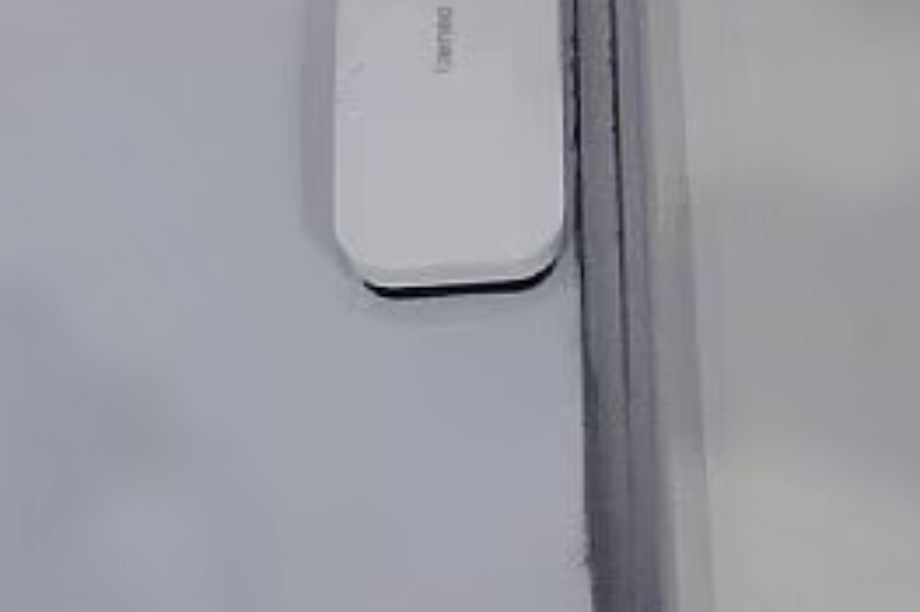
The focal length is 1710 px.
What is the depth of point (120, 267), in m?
0.50
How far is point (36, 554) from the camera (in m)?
0.46
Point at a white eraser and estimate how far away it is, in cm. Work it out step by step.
Pixel: (446, 36)
Edge pixels: (338, 88), (562, 80)
Span in the image = sqrt((562 - 338)^2 + (88 - 80)^2) = 224 px
Real span: about 6.0 cm
Depth = focal length * real span / span in the image = 1710 * 6.0 / 224 = 45.8 cm
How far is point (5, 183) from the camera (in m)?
0.52
